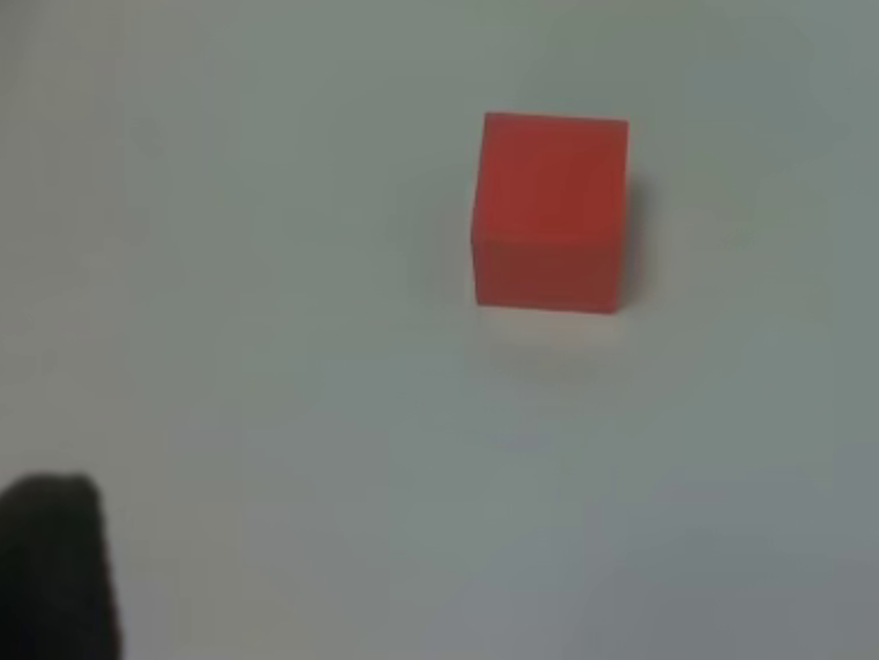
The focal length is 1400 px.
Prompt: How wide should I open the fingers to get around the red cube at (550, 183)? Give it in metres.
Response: 0.040 metres

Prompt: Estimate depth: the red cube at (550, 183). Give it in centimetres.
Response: 37.2 centimetres

